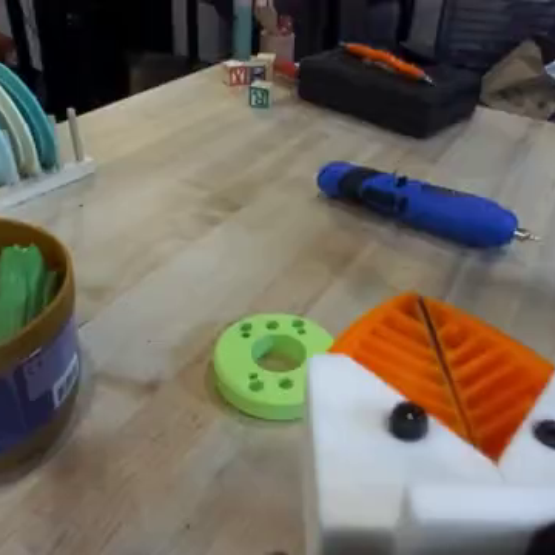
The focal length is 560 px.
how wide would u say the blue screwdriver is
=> 43 millimetres
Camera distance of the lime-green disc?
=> 402 millimetres
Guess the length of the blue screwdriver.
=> 230 millimetres
